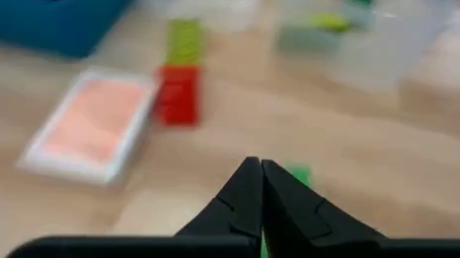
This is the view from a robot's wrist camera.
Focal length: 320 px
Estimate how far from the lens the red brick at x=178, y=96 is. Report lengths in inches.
9.6
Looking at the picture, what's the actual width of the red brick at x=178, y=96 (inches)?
1.2
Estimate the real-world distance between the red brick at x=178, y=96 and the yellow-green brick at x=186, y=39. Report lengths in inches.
3.6
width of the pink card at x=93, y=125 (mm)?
69
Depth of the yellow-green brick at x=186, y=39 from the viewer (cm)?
31.2
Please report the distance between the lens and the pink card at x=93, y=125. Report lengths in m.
0.236
